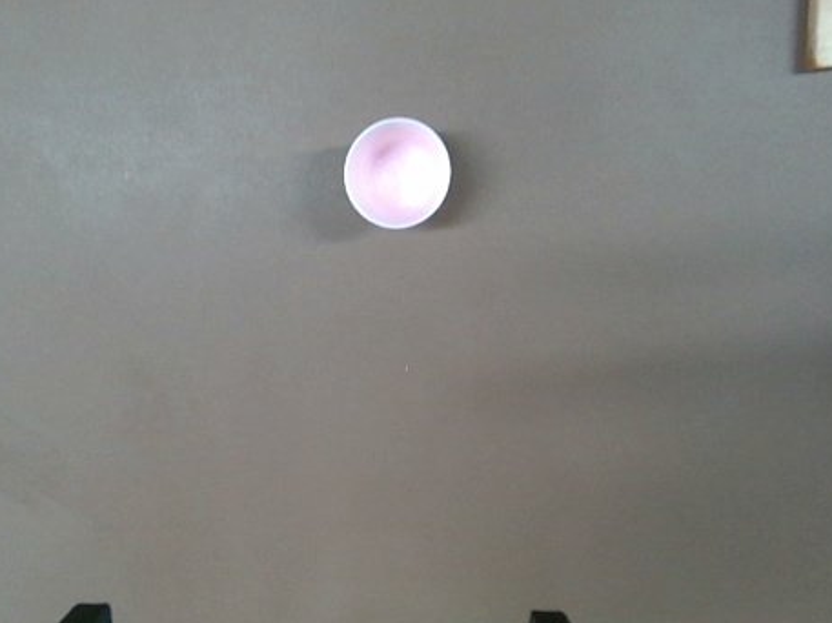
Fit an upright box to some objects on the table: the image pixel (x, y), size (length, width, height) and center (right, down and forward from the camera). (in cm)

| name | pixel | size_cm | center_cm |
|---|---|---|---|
| pink cup | [397, 172] | [7.8, 7.7, 6.2] | [-1.5, -10.8, 57.5] |

